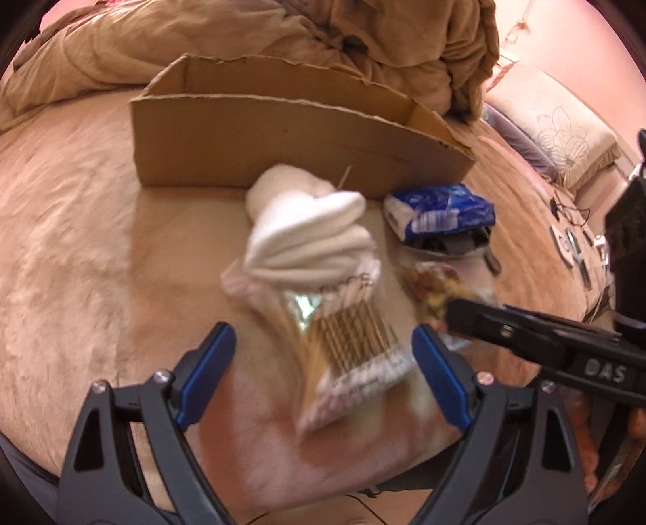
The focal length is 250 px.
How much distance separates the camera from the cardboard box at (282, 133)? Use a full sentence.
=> As far as I can tell, the cardboard box at (282, 133) is 12.4 cm from the camera.
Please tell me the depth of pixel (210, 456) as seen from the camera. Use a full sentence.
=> Seen from the camera, pixel (210, 456) lies at a depth of 8.0 cm.
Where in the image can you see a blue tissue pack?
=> (440, 211)
